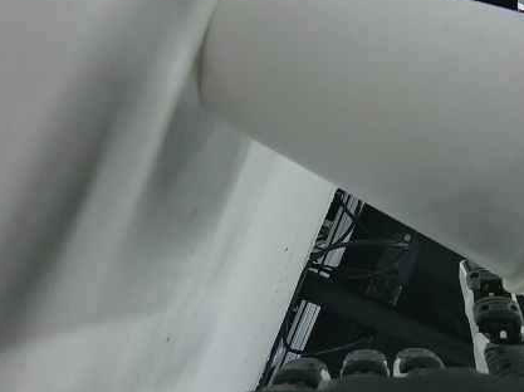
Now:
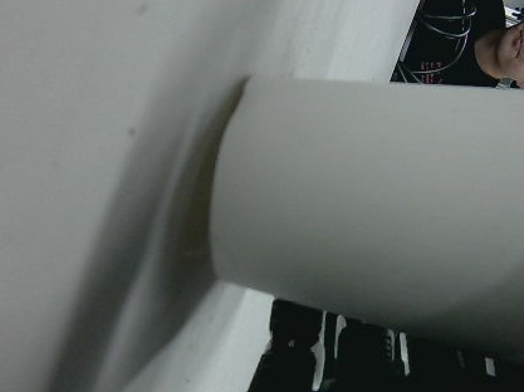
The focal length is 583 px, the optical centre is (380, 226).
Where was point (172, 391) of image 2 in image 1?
[170, 246]
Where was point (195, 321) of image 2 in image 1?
[193, 179]
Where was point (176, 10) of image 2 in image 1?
out of view
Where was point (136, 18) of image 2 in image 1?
out of view
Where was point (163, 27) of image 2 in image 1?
out of view
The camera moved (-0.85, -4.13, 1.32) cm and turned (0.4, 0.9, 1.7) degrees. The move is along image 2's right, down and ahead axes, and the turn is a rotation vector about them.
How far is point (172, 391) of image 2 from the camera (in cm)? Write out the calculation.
Same point in image 1: (170, 246)
Lens distortion: small
Without the rotation = (170, 246) rotated by (-0.4, -0.9, -1.7) degrees = (160, 257)
Shift in y = 257 - 391 = -134 px
Pixels from centre = 257 - 226 = 31 px
Depth = (focal length · move down - pixels from centre · move ahead) / shift = (583 · (-4.13) - 31 · 1.32) / (-134) = (-2407.79 - 40.92) / (-134) = -2448.71 / (-134) = 18.3 cm
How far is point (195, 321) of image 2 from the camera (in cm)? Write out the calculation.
Same point in image 1: (193, 179)
Lens distortion: small
Without the rotation = (193, 179) rotated by (-0.4, -0.9, -1.7) degrees = (182, 189)
Shift in y = 189 - 321 = -132 px
Pixels from centre = 189 - 226 = -37 px
Depth = (focal length · move down - pixels from centre · move ahead) / shift = (583 · (-4.13) - (-37) · 1.32) / (-132) = (-2407.79 - (-48.84)) / (-132) = -2358.95 / (-132) = 17.9 cm
